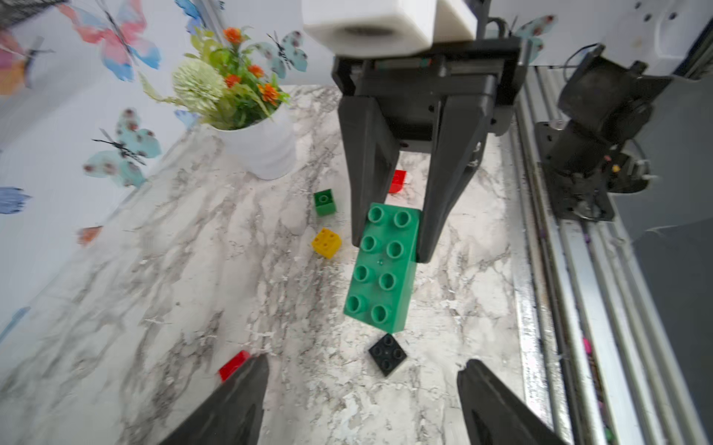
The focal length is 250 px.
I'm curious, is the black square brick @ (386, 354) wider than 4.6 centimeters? no
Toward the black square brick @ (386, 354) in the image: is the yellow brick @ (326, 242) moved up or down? down
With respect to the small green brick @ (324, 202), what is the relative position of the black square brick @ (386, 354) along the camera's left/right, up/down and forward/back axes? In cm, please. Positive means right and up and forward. (8.6, -17.1, -11.3)
